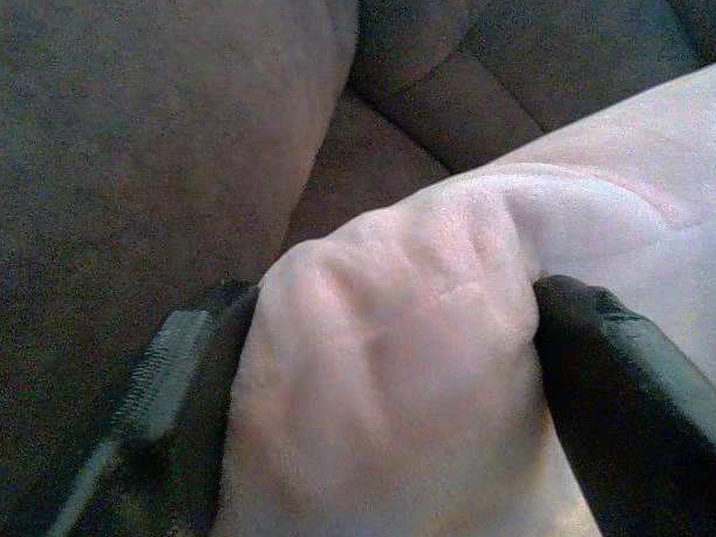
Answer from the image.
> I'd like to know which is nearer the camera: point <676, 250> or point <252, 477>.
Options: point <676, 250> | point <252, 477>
point <252, 477>
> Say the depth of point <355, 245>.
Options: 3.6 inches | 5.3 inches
3.6 inches
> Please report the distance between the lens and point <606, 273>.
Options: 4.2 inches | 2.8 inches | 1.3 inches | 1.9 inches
4.2 inches
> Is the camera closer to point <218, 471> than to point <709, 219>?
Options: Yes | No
Yes
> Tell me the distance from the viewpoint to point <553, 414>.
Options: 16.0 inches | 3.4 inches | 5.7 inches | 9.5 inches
3.4 inches
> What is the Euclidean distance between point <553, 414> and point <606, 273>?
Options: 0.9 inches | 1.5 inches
1.5 inches
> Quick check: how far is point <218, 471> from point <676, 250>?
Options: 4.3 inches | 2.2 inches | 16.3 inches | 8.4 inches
4.3 inches
